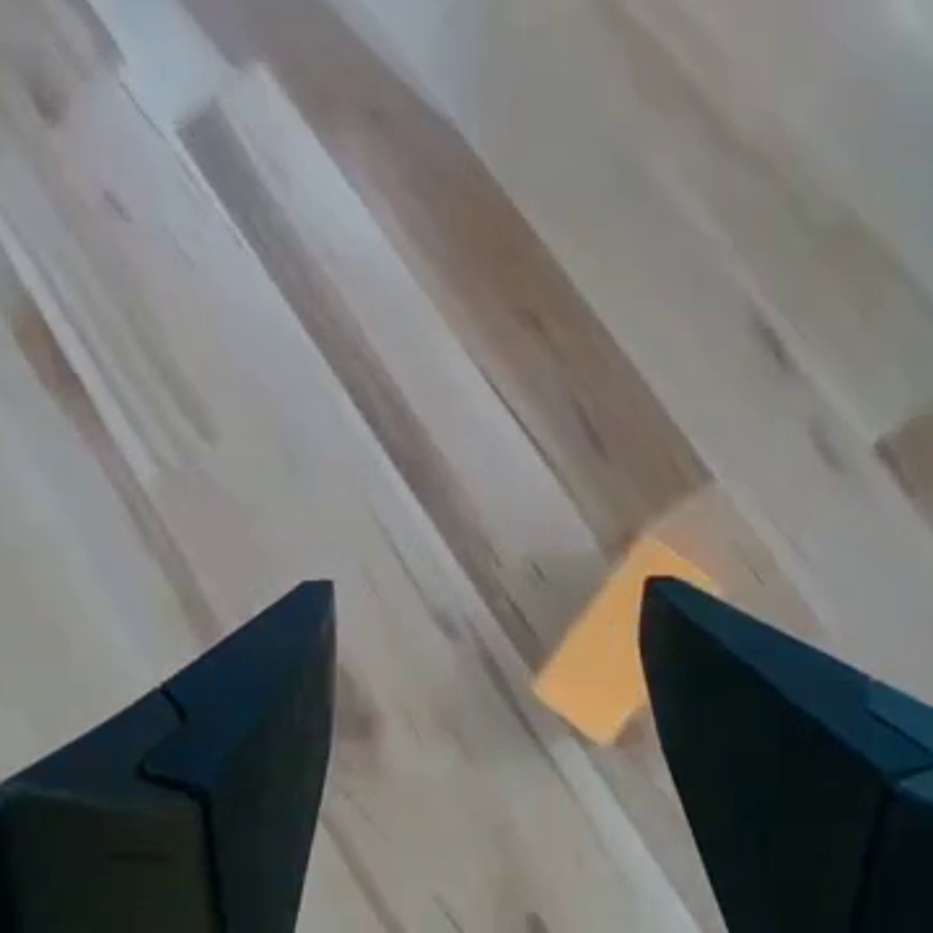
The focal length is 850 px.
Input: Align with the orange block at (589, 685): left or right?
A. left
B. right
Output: B. right
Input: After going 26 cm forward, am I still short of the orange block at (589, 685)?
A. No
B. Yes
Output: A. No
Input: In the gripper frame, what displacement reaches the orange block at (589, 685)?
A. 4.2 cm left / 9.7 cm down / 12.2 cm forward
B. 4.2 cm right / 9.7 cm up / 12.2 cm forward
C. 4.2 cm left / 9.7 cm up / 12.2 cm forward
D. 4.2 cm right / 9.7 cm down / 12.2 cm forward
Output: D. 4.2 cm right / 9.7 cm down / 12.2 cm forward
